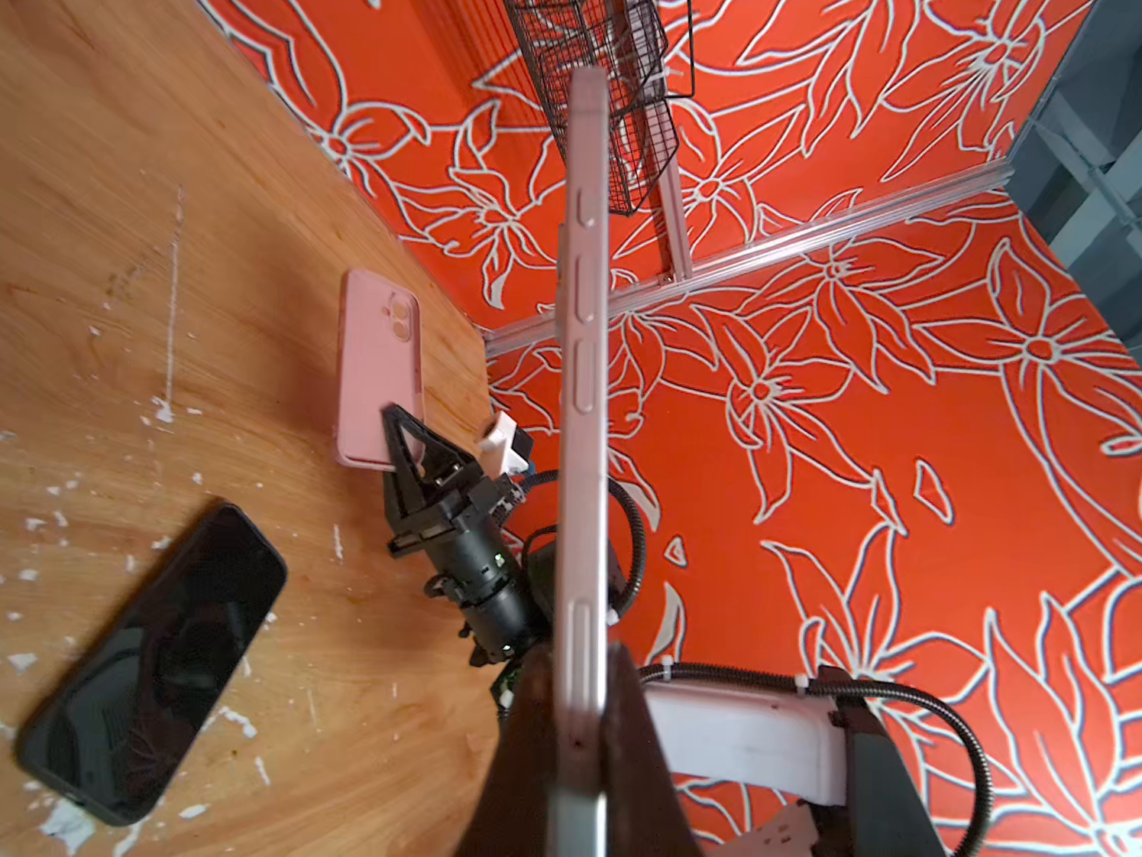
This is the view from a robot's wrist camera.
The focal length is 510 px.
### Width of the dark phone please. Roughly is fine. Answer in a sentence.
The span of the dark phone from edge to edge is 7 cm.

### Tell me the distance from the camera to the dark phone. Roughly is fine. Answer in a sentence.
The range from the camera to the dark phone is 25 cm.

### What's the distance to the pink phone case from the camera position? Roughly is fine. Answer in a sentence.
The camera sees the pink phone case at a depth of 42 cm.

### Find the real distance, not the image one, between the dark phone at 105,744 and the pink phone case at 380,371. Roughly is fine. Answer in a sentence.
A string stretched from the dark phone at 105,744 to the pink phone case at 380,371 would measure 25 cm.

